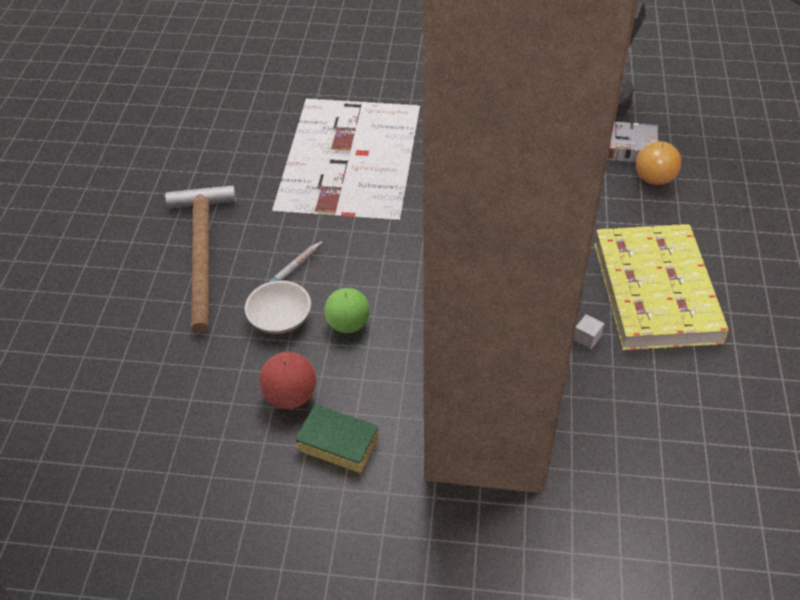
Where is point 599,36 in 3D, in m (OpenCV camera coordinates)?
(0.147, -0.194, 0.696)

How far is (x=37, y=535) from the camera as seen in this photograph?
117.5cm

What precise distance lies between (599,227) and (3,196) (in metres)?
0.99

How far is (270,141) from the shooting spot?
1.67 meters

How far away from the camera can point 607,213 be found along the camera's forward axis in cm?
152.9

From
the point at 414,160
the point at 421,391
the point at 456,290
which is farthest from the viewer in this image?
the point at 414,160

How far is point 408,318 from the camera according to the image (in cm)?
139.3

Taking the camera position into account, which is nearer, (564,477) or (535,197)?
(535,197)

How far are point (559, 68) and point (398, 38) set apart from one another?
119.8 cm

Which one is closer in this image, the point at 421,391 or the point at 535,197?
the point at 535,197

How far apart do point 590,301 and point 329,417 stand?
0.44 meters

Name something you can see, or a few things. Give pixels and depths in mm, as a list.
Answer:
- hammer [200,244]: 1466 mm

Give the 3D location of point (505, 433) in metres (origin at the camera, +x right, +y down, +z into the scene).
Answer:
(0.124, 0.157, 1.108)

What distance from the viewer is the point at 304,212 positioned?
1.54m

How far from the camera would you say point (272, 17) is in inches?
75.65

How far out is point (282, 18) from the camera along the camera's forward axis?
191.8cm

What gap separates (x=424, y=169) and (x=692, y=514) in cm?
62.5

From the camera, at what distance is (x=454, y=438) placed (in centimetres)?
113.0
